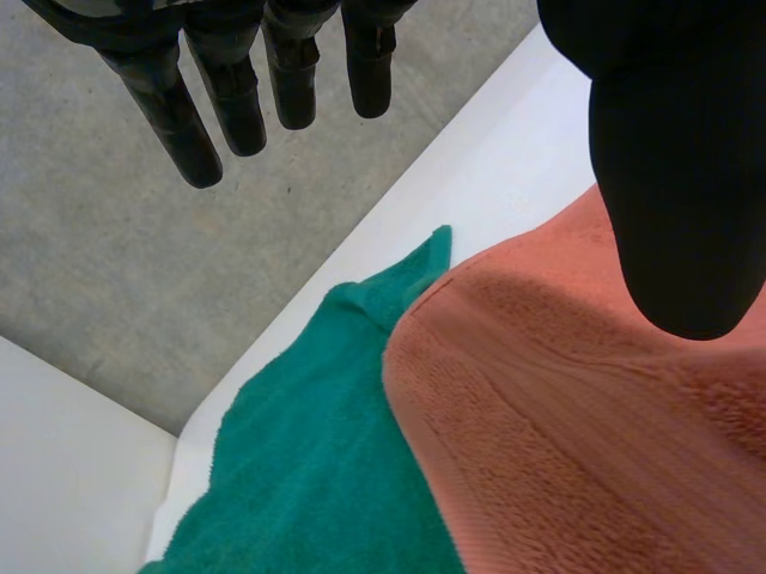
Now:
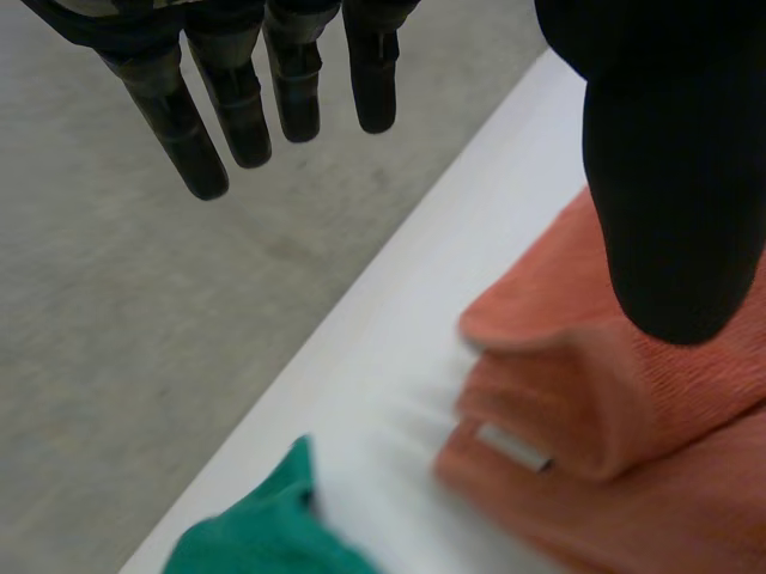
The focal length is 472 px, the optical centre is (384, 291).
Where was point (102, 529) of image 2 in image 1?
[240, 305]
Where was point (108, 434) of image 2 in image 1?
[242, 223]
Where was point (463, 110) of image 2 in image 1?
out of view
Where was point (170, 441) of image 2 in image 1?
[295, 236]
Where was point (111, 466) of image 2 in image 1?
[246, 252]
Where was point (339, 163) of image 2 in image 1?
out of view
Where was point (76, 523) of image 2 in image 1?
[219, 296]
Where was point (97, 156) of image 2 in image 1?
out of view
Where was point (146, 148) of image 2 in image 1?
out of view
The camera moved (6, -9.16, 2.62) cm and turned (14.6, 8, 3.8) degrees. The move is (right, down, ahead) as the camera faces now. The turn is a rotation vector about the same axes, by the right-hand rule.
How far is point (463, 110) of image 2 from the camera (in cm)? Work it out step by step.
In image 1: out of view, so can't triangulate
Depth ≈ 78.1 cm
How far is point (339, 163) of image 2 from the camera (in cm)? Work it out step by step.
In image 1: out of view, so can't triangulate
Depth ≈ 68.4 cm
